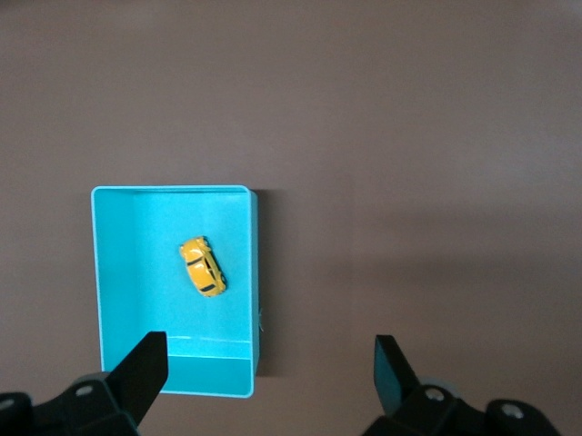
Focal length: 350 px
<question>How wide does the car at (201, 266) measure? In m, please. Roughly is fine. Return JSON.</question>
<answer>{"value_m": 0.05}</answer>
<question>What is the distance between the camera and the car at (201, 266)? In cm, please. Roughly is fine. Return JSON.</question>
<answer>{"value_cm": 58}</answer>
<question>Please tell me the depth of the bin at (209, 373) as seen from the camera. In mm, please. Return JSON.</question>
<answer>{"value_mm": 586}</answer>
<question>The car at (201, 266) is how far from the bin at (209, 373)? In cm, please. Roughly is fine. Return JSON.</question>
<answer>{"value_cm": 18}</answer>
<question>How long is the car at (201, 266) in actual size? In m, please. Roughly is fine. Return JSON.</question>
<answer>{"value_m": 0.10}</answer>
